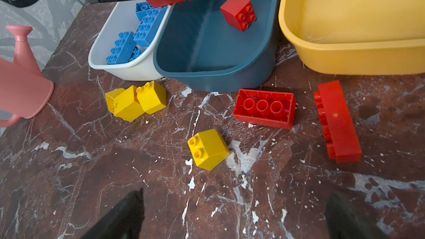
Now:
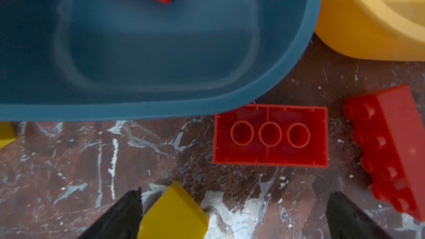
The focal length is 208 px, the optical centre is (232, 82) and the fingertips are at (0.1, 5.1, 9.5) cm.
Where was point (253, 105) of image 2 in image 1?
[255, 90]
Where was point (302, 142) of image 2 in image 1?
[277, 110]
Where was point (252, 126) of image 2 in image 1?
[254, 101]
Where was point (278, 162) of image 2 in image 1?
[264, 120]
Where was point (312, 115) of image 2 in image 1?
[285, 97]
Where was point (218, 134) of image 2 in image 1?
[238, 104]
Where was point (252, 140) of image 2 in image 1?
[252, 107]
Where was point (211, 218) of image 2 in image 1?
[231, 154]
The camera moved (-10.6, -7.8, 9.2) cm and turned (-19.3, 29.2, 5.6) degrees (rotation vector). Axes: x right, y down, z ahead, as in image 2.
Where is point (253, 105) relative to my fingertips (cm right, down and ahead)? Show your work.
Same point in image 1: (255, 90)
Lens distortion: small
Without the rotation = (255, 90) rotated by (19.3, -29.2, -5.6) degrees = (138, 17)
Parallax in x = 138 - 253 = -115 px
Pixels from centre = 138 - 232 = -94 px
Depth = (focal length × move right - pixels from centre × move ahead) / parallax = (208 × (-10.6) - (-94) × 9.2) / (-115) = (-2204.8 - (-864.8)) / (-115) = -1340 / (-115) = 11.7 cm
Right of the camera = (x - centre x) × depth / focal length = (253 - 232) × 11.7 / 208 = 1.2 cm
Down from the camera = (y - centre y) × depth / focal length = (105 - 82) × 11.7 / 208 = 1.3 cm
Offset = (right, down, depth) - fingertips = (1.2, 1.3, 11.7) - (0.1, 5.1, 9.5) = (1.1, -3.8, 2.2) cm
Between the fingers? no
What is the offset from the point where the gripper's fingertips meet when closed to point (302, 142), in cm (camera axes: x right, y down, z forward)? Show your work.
Same point in image 1: (277, 110)
Lens distortion: small
Without the rotation = (277, 110) rotated by (19.3, -29.2, -5.6) degrees = (166, 38)
Parallax in x = 166 - 302 = -136 px
Pixels from centre = 166 - 232 = -66 px
Depth = (focal length × move right - pixels from centre × move ahead) / parallax = (208 × (-10.6) - (-66) × 9.2) / (-136) = (-2204.8 - (-607.2)) / (-136) = -1597.6 / (-136) = 11.7 cm
Right of the camera ≈ 4.0 cm
Down from the camera ≈ 3.2 cm
Offset = (right, down, depth) - fingertips = (4.0, 3.2, 11.7) - (0.1, 5.1, 9.5) = (3.9, -1.9, 2.2) cm
Between the fingers? no
